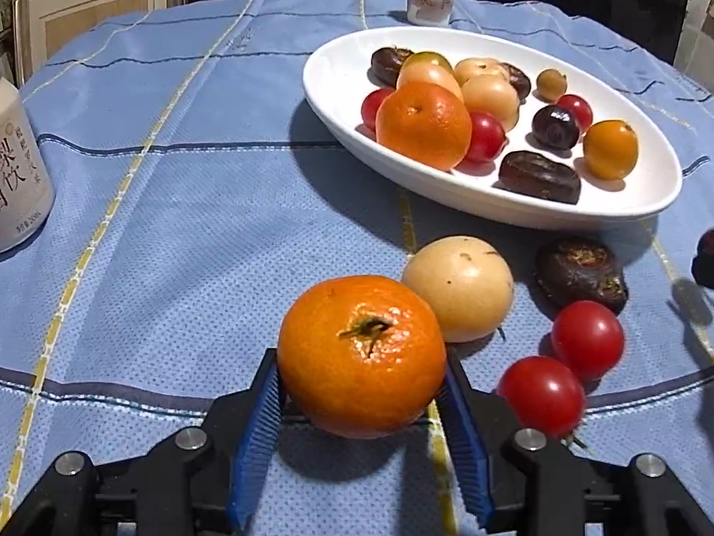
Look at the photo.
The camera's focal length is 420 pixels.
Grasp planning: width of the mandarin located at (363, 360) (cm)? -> About 4.1 cm.
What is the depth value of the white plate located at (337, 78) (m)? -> About 0.259 m.
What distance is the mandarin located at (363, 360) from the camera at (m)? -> About 0.093 m.
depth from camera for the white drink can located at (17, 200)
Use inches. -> About 6.3 in.
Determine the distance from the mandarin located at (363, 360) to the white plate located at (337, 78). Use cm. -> About 22.0 cm.
